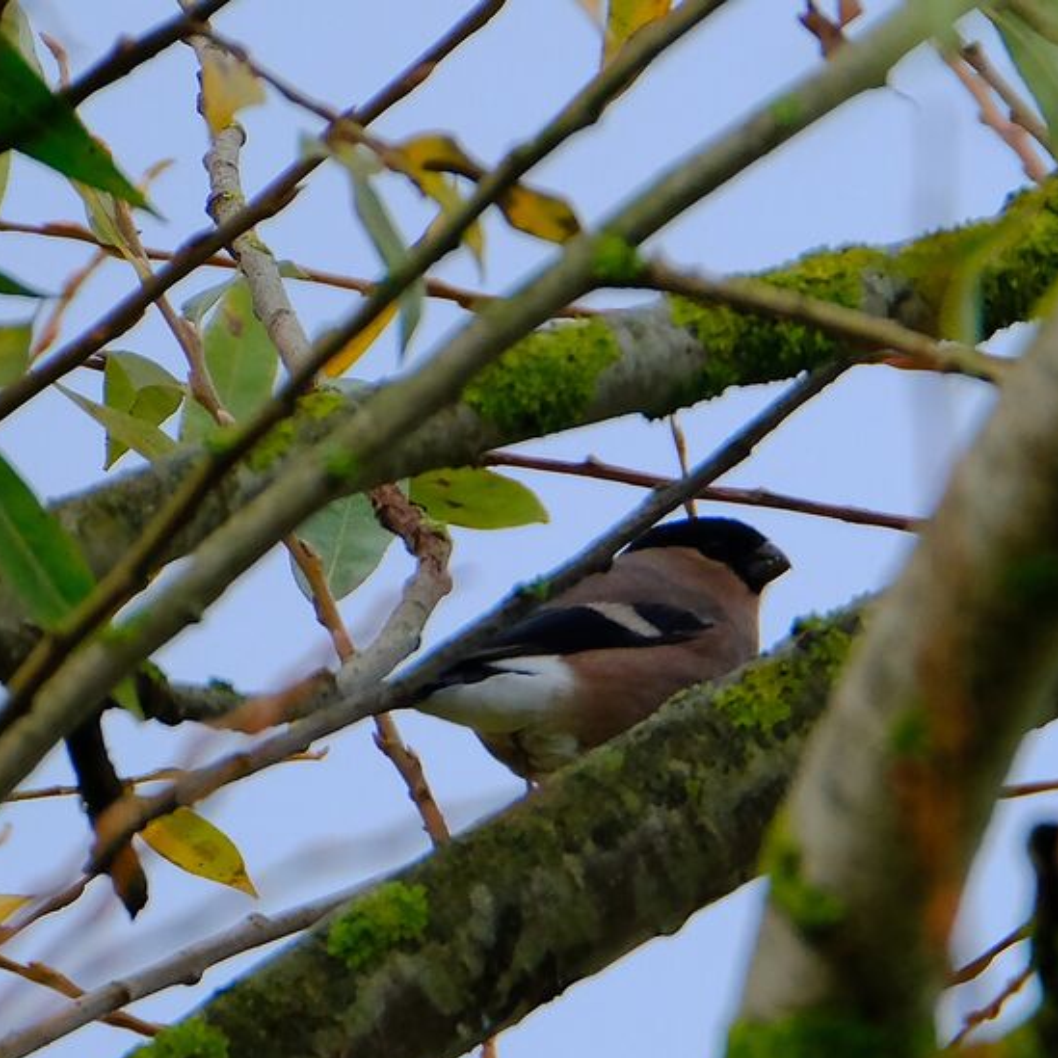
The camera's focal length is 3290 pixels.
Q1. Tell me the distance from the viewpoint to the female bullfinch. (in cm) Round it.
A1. Approx. 107 cm

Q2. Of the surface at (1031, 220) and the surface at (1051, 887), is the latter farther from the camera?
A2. No

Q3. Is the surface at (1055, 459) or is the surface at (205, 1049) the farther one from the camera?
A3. The surface at (205, 1049)

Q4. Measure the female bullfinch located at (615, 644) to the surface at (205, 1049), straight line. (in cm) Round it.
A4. Approx. 46 cm

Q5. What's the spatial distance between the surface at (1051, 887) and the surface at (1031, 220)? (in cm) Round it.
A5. Approx. 24 cm

